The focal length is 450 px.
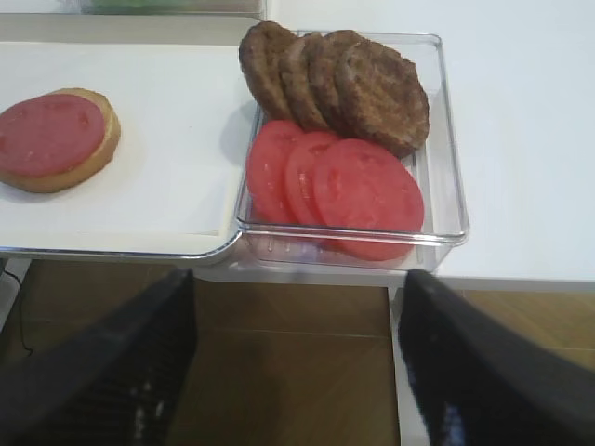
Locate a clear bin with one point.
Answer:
(446, 167)

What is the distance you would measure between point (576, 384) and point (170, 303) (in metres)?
0.08

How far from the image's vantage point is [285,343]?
1.14 meters

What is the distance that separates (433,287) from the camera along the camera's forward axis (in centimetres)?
10.6

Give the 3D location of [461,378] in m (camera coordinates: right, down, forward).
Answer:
(0.029, 0.031, 0.083)

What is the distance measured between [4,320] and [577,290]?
4.196 ft

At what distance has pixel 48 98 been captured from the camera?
1.162ft

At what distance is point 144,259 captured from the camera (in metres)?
0.29

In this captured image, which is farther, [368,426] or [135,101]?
[368,426]

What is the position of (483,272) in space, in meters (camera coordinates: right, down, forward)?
(0.119, 0.041, 0.295)

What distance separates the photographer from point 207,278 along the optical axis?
30.9cm

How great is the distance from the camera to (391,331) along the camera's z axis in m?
1.15

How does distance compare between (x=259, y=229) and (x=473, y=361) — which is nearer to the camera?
(x=473, y=361)

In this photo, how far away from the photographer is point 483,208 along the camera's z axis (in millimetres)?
323

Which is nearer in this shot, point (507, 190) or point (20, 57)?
point (507, 190)

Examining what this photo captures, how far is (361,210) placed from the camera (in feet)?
0.93

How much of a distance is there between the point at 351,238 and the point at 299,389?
913 mm

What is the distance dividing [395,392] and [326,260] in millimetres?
899
